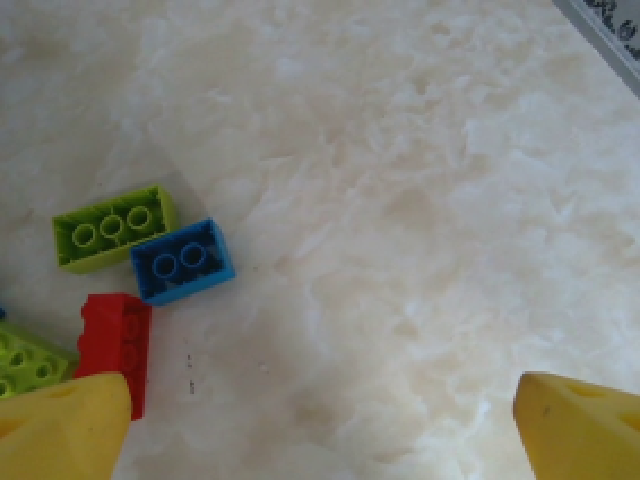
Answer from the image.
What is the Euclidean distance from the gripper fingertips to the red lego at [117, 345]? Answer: It measures 5.6 inches.
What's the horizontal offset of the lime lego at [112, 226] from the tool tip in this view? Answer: 4.7 inches left.
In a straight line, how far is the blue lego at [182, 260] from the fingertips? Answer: My estimate: 5.6 inches.
